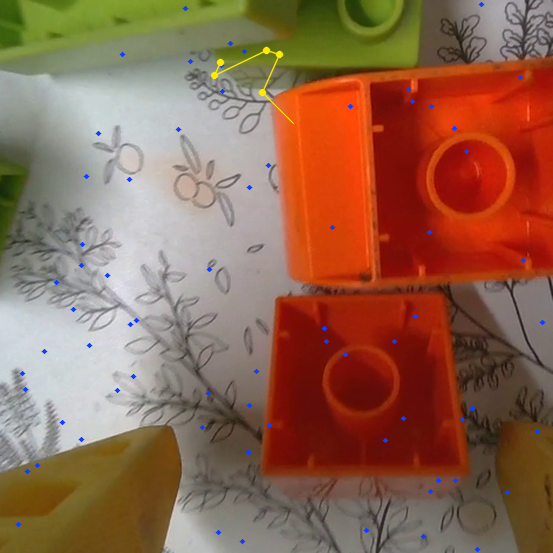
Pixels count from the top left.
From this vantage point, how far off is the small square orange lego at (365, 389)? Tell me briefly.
The depth is 0.083 m.

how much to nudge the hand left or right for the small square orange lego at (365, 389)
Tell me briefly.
Looks like 0.005 m to the right.

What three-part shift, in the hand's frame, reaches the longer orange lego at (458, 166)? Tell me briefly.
Should be 0.019 m to the right, 0.056 m up and 0.003 m forward.

